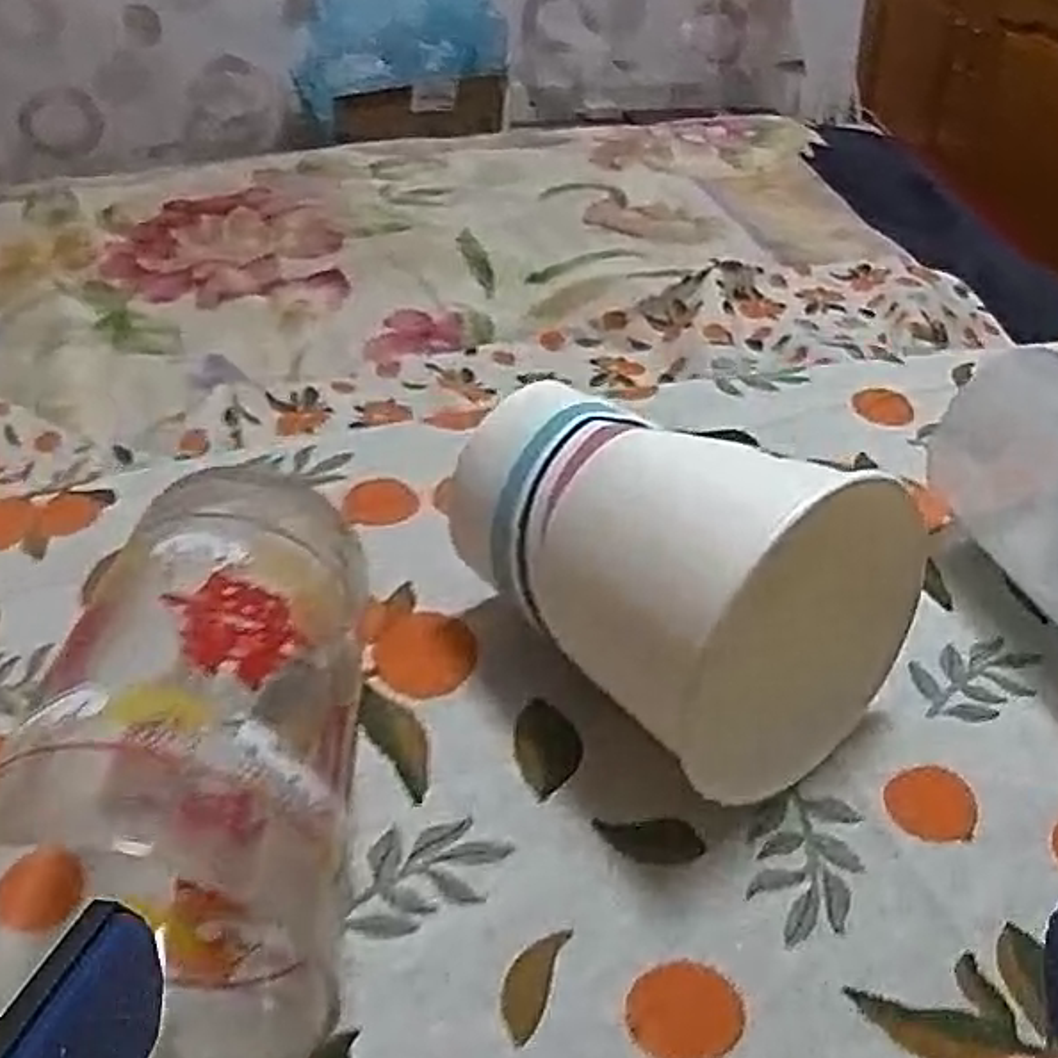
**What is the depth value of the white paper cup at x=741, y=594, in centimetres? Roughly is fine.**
It's roughly 18 cm from the lens.

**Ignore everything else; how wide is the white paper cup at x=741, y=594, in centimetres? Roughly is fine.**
I'd estimate 5 cm.

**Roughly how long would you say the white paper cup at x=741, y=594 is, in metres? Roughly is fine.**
Around 0.10 m long.

